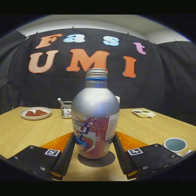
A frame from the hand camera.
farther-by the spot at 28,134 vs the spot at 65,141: 9 cm.
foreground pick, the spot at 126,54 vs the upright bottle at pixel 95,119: The upright bottle at pixel 95,119.
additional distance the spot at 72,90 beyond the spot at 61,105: 26 cm.
